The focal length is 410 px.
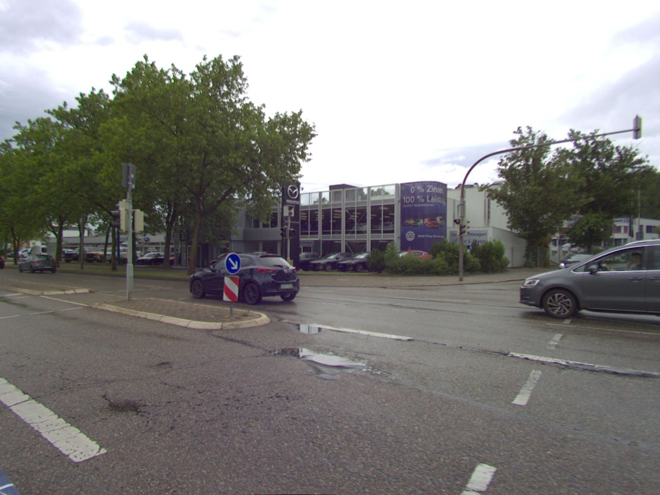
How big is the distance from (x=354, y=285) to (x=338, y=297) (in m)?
6.00

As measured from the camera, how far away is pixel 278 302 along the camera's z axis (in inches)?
430

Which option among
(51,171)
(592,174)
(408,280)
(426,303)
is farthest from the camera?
(592,174)

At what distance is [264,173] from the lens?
22.6 m

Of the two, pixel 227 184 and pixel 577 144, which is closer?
pixel 227 184

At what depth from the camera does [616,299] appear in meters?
9.15

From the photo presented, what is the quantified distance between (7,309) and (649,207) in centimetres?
5153

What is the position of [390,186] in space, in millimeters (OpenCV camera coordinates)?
(4754, -4709, 33034)

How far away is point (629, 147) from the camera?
39724 millimetres

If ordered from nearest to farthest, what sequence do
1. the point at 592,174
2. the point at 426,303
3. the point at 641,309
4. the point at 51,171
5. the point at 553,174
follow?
the point at 641,309
the point at 426,303
the point at 51,171
the point at 553,174
the point at 592,174

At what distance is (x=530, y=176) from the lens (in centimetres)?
3376

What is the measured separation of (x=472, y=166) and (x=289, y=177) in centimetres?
1086

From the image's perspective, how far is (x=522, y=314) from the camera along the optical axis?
1047 centimetres

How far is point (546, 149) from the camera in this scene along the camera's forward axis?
32590 mm

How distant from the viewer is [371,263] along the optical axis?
23.7m

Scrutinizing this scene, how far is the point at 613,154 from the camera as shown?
137 ft

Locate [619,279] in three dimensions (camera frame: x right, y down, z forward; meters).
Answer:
(6.01, 0.65, 9.08)

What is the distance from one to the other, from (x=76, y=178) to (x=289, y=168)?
12749 millimetres

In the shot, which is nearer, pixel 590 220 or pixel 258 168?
pixel 258 168

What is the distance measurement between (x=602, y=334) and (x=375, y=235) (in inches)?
977

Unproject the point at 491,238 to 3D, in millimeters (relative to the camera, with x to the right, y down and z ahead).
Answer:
(12644, -678, 33655)

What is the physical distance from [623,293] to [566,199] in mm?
28288

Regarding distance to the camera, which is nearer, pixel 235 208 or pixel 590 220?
pixel 235 208
